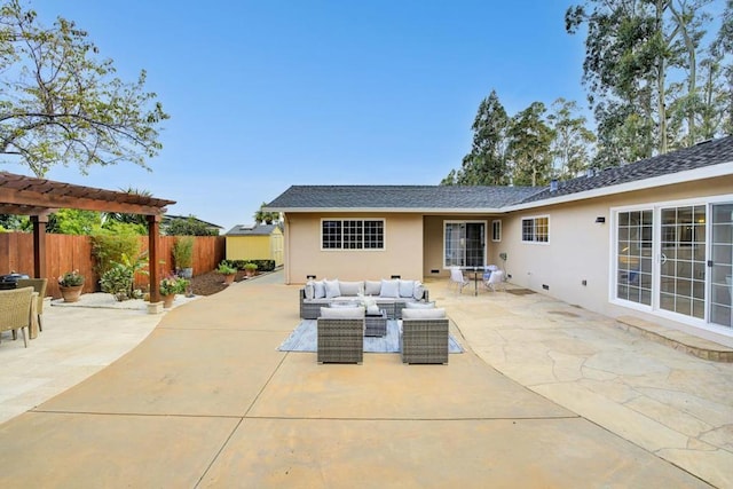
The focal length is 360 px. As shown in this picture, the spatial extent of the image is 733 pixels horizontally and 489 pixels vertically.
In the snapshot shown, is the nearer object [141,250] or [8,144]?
[8,144]

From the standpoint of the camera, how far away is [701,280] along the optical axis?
246 inches

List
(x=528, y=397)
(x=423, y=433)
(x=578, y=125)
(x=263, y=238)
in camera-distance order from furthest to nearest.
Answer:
(x=578, y=125) > (x=263, y=238) > (x=528, y=397) > (x=423, y=433)

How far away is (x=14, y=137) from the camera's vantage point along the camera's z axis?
8922 millimetres

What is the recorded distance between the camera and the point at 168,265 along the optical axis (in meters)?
14.7

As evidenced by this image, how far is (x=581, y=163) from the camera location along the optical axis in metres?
29.0

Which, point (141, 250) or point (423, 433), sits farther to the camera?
point (141, 250)

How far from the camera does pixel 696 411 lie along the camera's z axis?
388cm

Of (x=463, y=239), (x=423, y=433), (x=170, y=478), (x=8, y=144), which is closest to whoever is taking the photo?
(x=170, y=478)

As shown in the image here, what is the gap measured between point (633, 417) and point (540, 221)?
901 cm

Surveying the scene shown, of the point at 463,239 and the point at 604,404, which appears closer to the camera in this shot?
the point at 604,404

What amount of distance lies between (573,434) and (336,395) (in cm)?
251

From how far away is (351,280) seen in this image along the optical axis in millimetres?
13680

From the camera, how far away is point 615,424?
3.63m

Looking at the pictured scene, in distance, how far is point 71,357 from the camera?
18.6 ft

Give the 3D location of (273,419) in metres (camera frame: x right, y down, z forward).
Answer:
(-0.97, 1.82, 3.72)

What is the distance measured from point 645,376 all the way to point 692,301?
2702mm

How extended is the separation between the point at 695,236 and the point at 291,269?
11.4 m

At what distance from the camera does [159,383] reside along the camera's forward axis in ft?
15.4

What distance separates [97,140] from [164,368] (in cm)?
789

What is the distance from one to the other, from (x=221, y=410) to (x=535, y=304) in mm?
8510

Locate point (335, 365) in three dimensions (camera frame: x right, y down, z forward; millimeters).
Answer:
(-471, 1817, 5371)

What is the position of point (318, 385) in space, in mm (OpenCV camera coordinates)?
(-615, 1824, 4645)
